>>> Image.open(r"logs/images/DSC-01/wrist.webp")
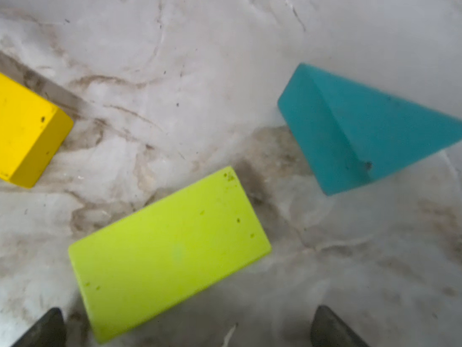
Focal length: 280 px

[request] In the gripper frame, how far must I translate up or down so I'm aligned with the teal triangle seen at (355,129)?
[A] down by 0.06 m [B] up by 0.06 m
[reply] B
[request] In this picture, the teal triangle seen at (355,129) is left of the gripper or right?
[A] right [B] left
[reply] A
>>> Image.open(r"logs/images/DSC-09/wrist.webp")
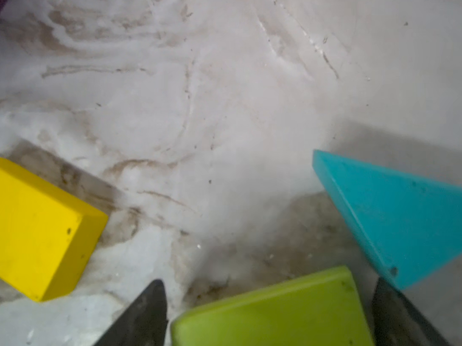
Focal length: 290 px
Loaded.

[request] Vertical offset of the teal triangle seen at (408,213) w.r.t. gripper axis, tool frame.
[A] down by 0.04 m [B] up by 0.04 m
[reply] B
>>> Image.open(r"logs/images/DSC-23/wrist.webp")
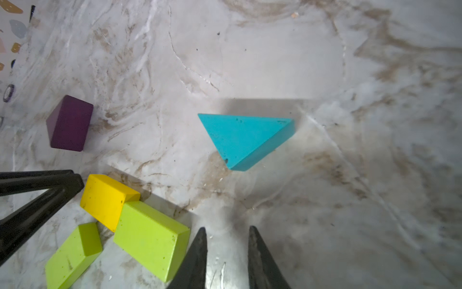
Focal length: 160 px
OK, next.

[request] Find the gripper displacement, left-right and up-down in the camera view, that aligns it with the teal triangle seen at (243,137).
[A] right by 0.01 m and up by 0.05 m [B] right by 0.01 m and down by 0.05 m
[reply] A
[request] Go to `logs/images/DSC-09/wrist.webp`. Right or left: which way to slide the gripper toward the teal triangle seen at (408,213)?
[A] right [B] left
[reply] A
